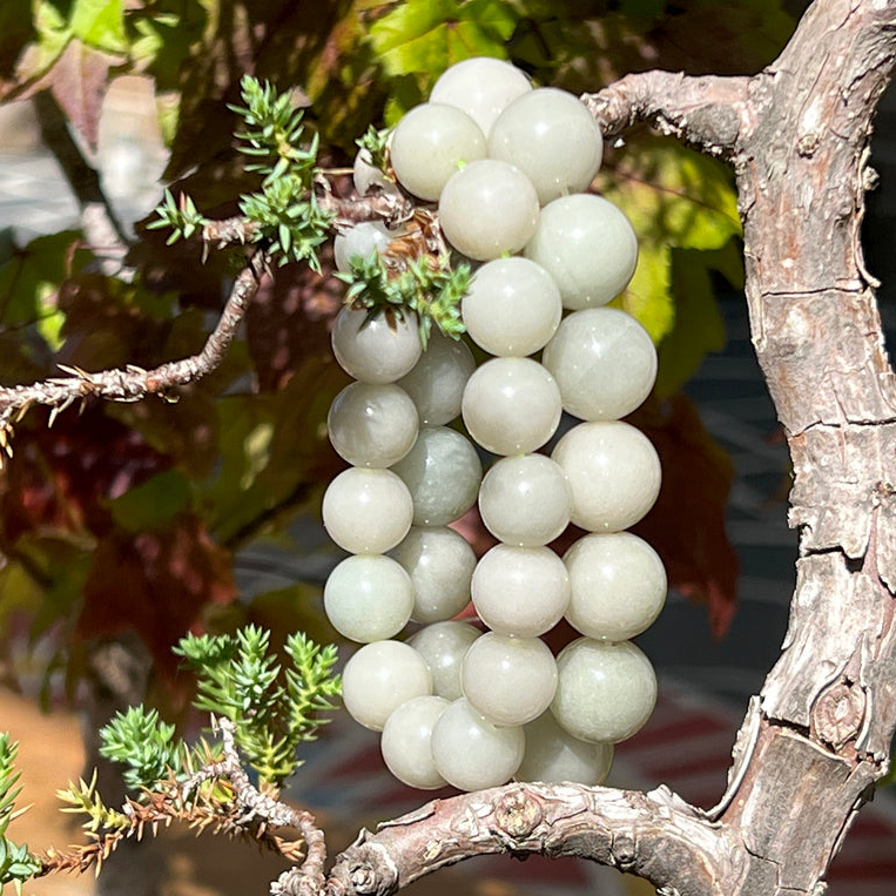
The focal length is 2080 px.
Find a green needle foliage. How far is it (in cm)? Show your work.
Pixel: (280, 182)
Edges: (267, 254), (280, 95)
Size in the image = √((280 - 267)² + (254 - 95)²) = 160 px
Real size ≈ 1.5 cm
Distance = focal length · real size / size in the image = 2080 · 1.5 / 160 = 19.5 cm
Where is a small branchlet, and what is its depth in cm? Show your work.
Pixel: (207, 766)
Edges: (42, 870), (334, 657)
Size in the image = √((334 - 42)² + (870 - 657)²) = 361 px
Real size ≈ 3.8 cm
Distance = focal length · real size / size in the image = 2080 · 3.8 / 361 = 21.9 cm
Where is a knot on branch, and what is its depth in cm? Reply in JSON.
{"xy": [839, 713], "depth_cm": 21.4}
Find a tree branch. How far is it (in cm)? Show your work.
Pixel: (678, 107)
Edges: (581, 99), (754, 115)
Size in the image = √((754 - 581)² + (115 - 99)²) = 174 px
Real size ≈ 1.9 cm
Distance = focal length · real size / size in the image = 2080 · 1.9 / 174 = 22.7 cm
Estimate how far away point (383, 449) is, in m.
0.22
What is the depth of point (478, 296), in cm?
21.2
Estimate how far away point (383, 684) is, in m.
0.23
